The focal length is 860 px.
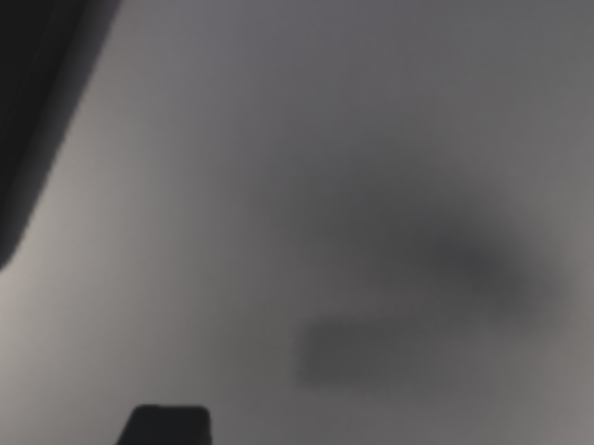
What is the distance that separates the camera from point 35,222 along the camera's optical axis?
13.4 cm

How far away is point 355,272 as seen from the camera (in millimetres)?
132

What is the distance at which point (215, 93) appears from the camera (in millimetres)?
129

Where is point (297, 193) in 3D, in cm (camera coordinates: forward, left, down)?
(13.1, 0.0, -0.4)

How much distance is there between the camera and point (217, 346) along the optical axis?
13.5 cm

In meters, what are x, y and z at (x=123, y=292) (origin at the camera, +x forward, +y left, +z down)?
(0.135, 0.026, 0.011)

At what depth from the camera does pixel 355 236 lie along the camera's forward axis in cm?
13.1

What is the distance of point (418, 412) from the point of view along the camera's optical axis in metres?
0.14

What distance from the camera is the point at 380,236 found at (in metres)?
0.13

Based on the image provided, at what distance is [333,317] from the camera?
0.13m

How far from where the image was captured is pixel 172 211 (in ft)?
0.43
